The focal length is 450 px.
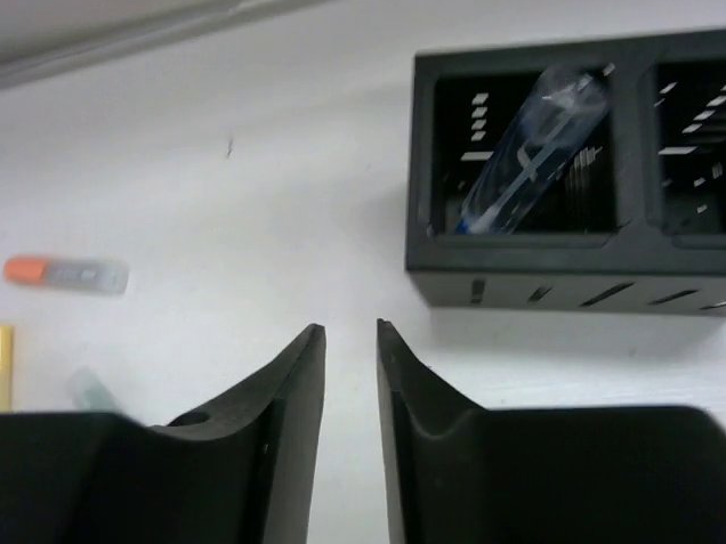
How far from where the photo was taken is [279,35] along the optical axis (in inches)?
15.54

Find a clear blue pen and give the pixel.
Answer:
(530, 152)

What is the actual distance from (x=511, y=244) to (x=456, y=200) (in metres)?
0.125

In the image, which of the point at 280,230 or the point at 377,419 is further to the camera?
the point at 280,230

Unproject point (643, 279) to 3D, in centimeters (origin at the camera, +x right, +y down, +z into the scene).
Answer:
(11.5, 0.3, 18.2)

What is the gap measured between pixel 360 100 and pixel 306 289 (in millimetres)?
158

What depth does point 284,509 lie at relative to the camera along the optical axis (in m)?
0.086

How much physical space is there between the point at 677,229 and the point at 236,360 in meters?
0.308

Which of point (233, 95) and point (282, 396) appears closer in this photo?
point (282, 396)

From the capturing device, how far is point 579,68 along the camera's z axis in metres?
0.192

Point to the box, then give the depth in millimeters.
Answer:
(571,276), 183 millimeters

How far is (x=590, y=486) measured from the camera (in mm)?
30

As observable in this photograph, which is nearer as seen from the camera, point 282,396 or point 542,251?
point 282,396

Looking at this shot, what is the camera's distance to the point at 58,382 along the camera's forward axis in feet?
1.218

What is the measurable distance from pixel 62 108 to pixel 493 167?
1.401ft

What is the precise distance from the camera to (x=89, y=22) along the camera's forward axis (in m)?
0.446

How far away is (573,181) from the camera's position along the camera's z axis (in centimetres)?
27.5

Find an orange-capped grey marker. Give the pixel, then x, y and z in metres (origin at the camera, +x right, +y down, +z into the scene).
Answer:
[69, 275], at (-0.254, 0.003, 0.388)

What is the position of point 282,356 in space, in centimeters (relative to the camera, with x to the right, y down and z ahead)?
(-2.0, 2.1, 11.3)

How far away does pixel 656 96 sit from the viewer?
18.4 centimetres
